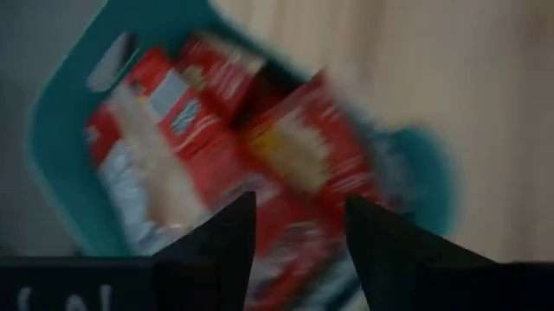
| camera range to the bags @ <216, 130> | 0.16 m |
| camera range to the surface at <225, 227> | 0.07 m |
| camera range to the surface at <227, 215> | 0.08 m |
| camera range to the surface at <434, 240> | 0.07 m |
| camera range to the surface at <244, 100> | 0.18 m |
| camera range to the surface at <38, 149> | 0.20 m |
